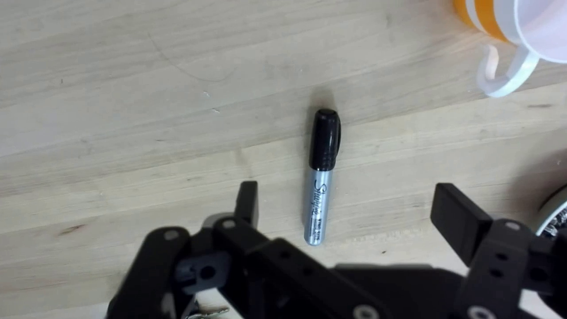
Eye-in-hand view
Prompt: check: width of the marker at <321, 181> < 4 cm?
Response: yes

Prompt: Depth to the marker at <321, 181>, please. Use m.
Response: Estimated at 0.286 m.

